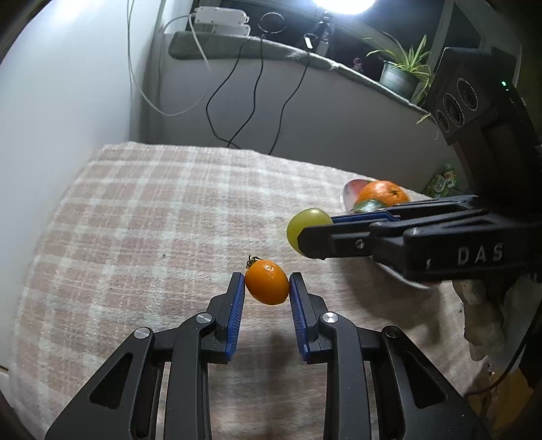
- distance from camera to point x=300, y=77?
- ~43 centimeters
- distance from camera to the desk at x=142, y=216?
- ~17 centimeters
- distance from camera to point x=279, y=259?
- ~19 centimeters
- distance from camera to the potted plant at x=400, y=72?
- ~46 centimeters
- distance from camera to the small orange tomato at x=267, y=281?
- ~11 centimeters
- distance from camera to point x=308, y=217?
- ~13 centimeters
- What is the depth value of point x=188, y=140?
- ~52 centimeters
